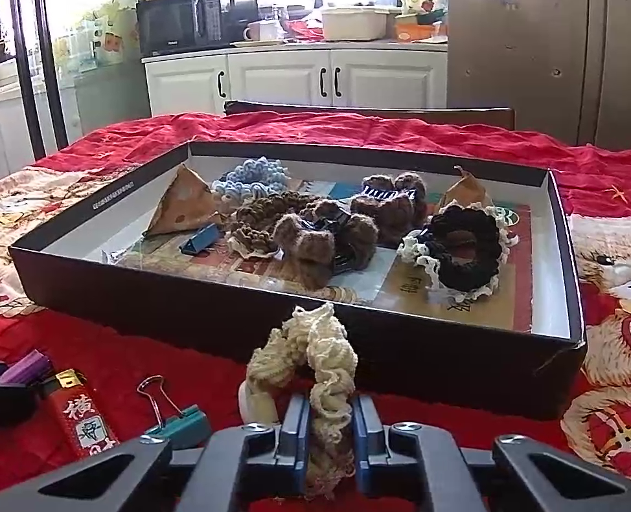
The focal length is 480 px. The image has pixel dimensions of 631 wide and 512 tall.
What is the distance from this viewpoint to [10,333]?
0.839 feet

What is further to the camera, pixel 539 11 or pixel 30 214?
pixel 539 11

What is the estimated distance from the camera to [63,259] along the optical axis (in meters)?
0.24

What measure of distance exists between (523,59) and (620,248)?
109.9 cm

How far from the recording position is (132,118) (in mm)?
2176

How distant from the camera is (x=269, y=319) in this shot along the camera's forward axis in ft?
0.67

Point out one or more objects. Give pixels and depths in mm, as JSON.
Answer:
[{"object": "black box", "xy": [466, 360], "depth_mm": 178}, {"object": "cream crocheted scrunchie", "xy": [317, 347], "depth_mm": 141}]

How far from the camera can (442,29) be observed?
1.66 metres

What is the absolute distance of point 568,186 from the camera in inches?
15.71

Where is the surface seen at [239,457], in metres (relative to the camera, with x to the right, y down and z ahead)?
(-0.014, 0.035, 0.079)

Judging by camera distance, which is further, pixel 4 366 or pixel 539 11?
pixel 539 11

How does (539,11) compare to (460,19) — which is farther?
(460,19)

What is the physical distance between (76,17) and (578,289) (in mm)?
2270

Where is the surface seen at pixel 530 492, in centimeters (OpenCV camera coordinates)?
(3.4, 3.7, 6.3)

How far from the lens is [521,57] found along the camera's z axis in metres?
1.18

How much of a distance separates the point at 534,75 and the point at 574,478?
137.1cm

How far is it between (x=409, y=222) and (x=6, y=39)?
380.5cm

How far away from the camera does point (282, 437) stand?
99 millimetres
